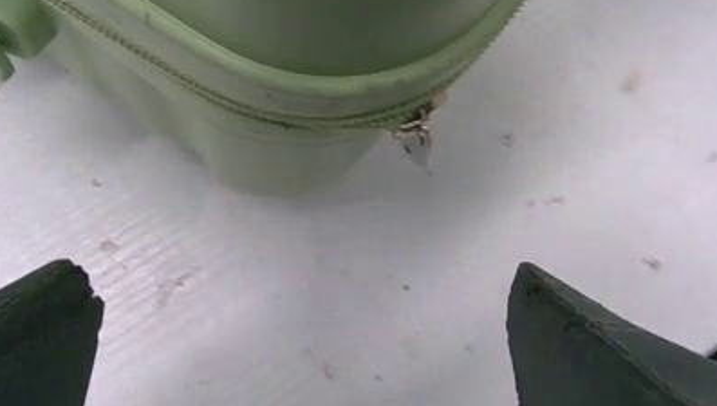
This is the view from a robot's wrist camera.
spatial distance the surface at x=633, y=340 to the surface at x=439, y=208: 18.4cm
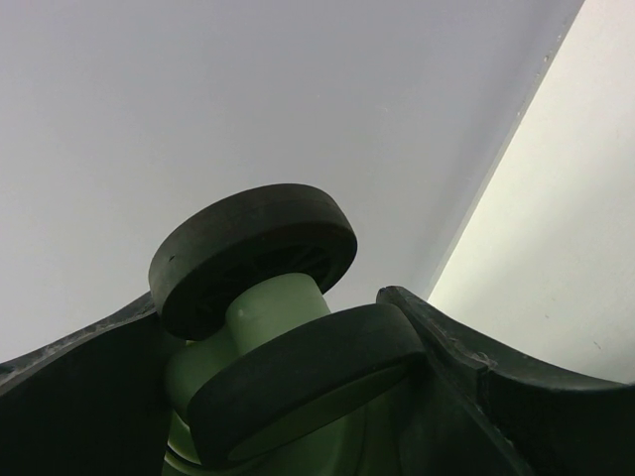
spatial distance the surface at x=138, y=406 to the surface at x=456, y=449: 6.6cm
